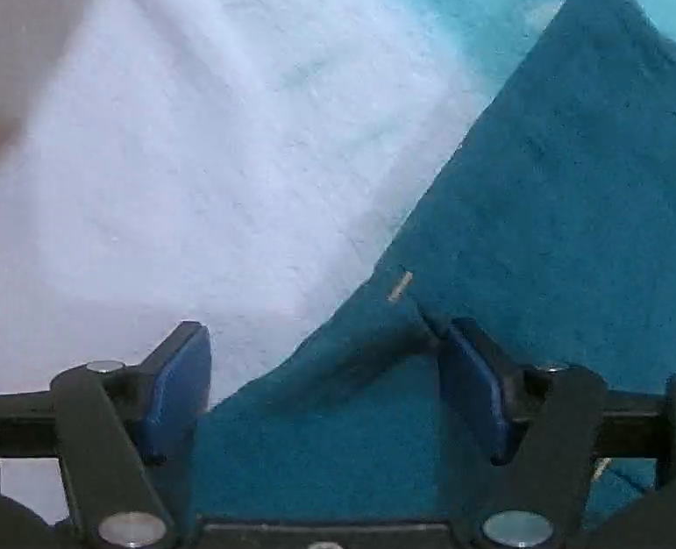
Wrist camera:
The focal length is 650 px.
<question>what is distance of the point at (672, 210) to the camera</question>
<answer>6 inches</answer>
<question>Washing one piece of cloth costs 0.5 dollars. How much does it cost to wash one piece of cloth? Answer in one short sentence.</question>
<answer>It costs 0.5 dollars to wash one piece of cloth.</answer>
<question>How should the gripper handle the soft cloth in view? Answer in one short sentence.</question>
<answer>Pinch a raised fold gently and lift slowly so the cloth doesn't snag.</answer>
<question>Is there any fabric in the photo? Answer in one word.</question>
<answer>Yes</answer>
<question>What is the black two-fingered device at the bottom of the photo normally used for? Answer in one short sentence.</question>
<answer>It is used for gripping and picking up objects.</answer>
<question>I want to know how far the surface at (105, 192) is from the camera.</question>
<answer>6 inches</answer>
